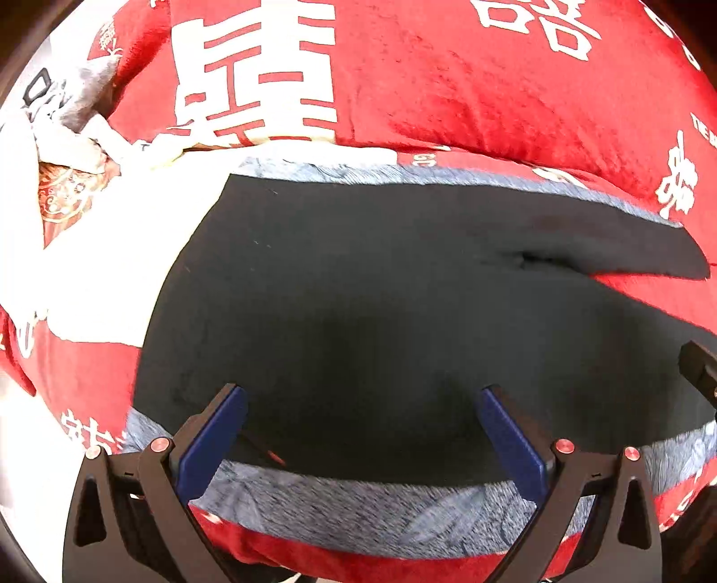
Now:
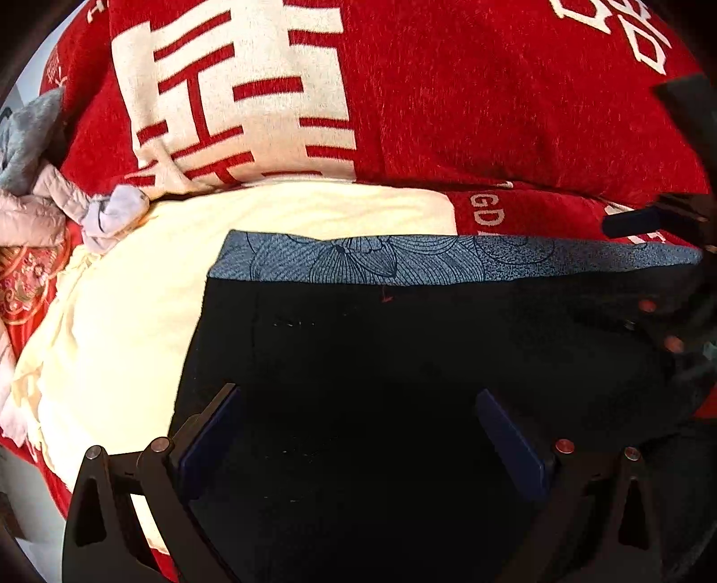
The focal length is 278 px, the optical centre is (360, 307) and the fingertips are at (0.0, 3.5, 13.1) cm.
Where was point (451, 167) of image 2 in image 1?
[400, 134]
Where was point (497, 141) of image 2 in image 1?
[433, 115]
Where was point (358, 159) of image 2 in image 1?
[337, 129]
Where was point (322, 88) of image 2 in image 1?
[317, 80]
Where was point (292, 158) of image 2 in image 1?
[292, 127]
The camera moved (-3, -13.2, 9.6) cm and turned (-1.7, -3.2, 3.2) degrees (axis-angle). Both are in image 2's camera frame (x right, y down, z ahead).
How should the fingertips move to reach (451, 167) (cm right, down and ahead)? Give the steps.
Same point in image 1: (400, 134)
Lens distortion: too large to triangulate
Depth ≈ 25.8 cm
Right of the camera ≈ 9.6 cm
Down from the camera ≈ -14.8 cm
From the fingertips = (right, down, depth) - fingertips = (9.6, -14.8, 25.8) - (0.0, 3.5, 13.1) = (9.6, -18.3, 12.7) cm
If I closed now, would that point be between the fingertips? no
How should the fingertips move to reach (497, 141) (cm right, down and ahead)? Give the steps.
Same point in image 1: (433, 115)
Lens distortion: too large to triangulate
Depth ≈ 22.0 cm
Right of the camera ≈ 13.9 cm
Down from the camera ≈ -16.8 cm
From the fingertips = (right, down, depth) - fingertips = (13.9, -16.8, 22.0) - (0.0, 3.5, 13.1) = (13.9, -20.3, 8.9) cm
If I closed now, would that point be between the fingertips? no
